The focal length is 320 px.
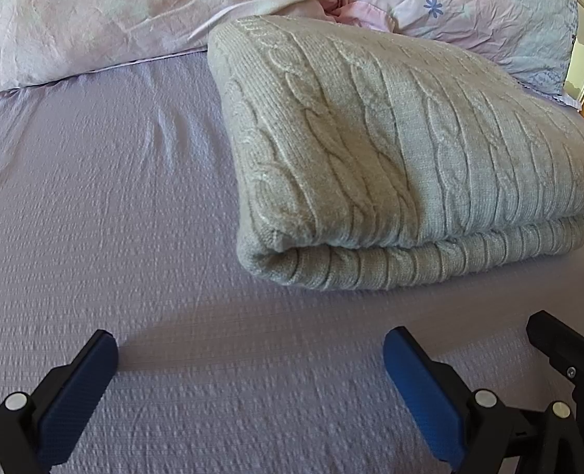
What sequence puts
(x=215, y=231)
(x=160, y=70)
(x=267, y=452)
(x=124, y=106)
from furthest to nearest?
(x=160, y=70) → (x=124, y=106) → (x=215, y=231) → (x=267, y=452)

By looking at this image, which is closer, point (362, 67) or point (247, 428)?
point (247, 428)

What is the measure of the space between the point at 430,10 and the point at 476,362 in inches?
14.09

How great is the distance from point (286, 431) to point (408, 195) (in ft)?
0.300

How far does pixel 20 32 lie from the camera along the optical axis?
173 mm

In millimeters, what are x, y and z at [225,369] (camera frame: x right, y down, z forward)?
(-22, 45, 99)

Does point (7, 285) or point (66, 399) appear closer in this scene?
point (66, 399)

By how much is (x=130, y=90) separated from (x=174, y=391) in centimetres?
21.5

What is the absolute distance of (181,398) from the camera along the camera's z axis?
0.296 ft

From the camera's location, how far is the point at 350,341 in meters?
0.109

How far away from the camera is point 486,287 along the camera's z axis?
0.423 feet

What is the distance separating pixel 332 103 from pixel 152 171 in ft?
0.322

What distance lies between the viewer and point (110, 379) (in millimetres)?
86

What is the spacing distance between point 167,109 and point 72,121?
0.074 meters

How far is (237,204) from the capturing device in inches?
5.58

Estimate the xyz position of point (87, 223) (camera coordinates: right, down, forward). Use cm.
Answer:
(-9.5, -0.7, 12.6)

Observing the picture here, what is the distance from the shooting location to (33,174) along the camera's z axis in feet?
0.467

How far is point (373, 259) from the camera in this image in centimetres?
11.6

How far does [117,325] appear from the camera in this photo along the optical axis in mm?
101

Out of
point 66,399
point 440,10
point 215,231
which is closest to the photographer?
point 66,399

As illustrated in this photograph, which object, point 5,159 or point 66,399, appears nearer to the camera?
point 66,399

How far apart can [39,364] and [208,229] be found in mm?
92

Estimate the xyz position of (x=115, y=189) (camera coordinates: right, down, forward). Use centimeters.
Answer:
(-8.8, -2.4, 14.0)
